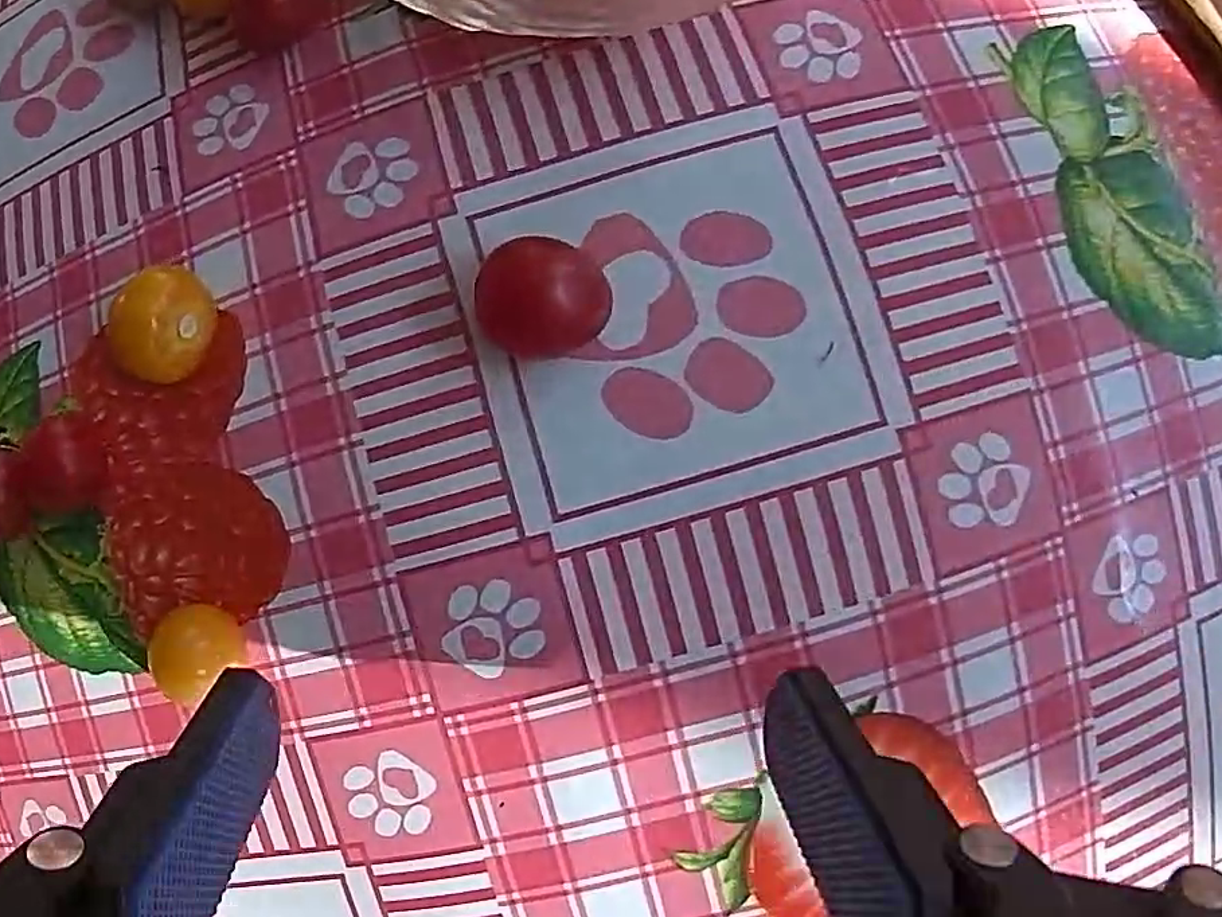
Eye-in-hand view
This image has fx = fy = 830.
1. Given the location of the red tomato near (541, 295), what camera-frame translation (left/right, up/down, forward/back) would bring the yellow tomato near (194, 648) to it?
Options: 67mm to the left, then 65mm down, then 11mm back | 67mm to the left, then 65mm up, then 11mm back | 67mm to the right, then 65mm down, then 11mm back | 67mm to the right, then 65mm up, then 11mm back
67mm to the right, then 65mm up, then 11mm back
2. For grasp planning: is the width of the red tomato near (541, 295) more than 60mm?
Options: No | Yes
No
